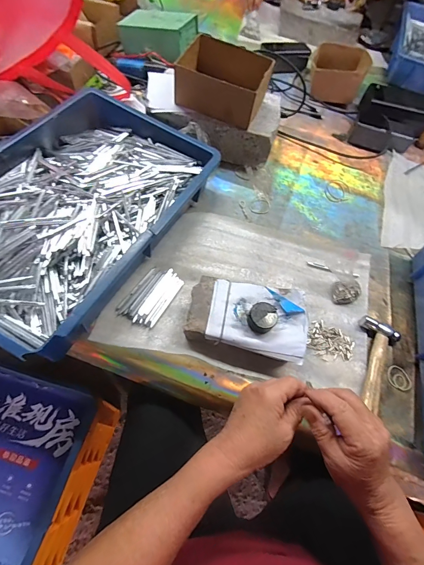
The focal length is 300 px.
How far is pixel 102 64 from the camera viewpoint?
0.574m

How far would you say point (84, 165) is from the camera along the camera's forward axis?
503 millimetres

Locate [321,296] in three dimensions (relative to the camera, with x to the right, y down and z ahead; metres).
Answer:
(0.180, 0.024, 0.500)

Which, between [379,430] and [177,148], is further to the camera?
[177,148]

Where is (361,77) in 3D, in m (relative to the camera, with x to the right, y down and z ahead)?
(0.343, -0.468, 0.696)

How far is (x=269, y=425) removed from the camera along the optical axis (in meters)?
0.288

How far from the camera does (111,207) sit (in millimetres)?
472

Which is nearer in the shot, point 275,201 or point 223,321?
point 223,321

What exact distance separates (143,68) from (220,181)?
0.326m

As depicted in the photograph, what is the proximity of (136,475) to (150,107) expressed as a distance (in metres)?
0.600

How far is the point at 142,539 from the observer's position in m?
0.252

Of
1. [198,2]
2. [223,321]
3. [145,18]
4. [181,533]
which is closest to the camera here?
[181,533]

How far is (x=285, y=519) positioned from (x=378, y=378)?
0.814 feet

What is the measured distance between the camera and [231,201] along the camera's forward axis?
57.5 cm

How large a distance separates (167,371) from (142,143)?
40.2 centimetres

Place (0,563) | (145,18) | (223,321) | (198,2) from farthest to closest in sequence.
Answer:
(198,2), (145,18), (0,563), (223,321)

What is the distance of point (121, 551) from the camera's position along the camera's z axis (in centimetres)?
24.9

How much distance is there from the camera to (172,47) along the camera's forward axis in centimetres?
64.8

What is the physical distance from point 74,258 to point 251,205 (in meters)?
0.326

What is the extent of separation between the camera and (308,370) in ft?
1.447

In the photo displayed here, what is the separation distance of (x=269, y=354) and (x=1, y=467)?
0.536 meters

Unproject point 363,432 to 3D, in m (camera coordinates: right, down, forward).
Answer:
(0.134, 0.133, 0.269)

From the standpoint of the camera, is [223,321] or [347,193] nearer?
[223,321]
